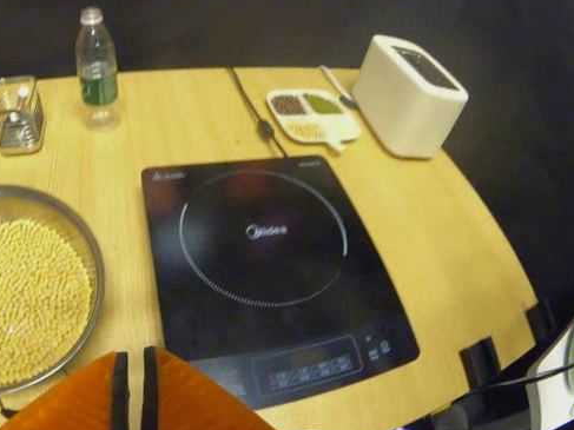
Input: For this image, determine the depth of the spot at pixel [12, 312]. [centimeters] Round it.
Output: 28 centimeters
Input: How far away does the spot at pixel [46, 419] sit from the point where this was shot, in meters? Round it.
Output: 0.07 meters
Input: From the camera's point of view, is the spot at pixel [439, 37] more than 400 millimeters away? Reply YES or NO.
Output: YES
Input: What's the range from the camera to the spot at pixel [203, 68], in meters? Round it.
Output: 0.67 meters
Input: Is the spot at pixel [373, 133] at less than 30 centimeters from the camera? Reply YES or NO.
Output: NO
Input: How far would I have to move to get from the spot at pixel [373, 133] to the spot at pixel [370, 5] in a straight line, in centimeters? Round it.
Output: 37 centimeters
